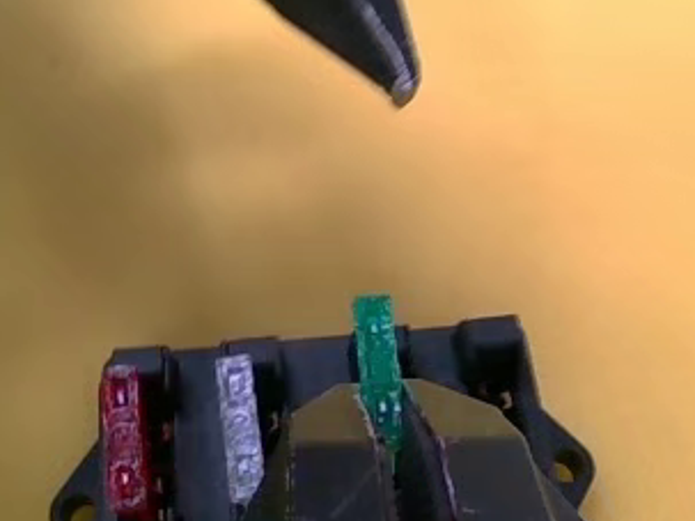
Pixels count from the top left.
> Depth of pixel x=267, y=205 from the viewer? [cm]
17.2 cm.
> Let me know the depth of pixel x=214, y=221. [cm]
17.0 cm.
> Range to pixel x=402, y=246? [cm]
16.7 cm.
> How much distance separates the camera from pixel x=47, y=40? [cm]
18.7 cm.
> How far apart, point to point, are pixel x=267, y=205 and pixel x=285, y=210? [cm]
0.4 cm.
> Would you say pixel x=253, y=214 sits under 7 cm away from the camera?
Nope.
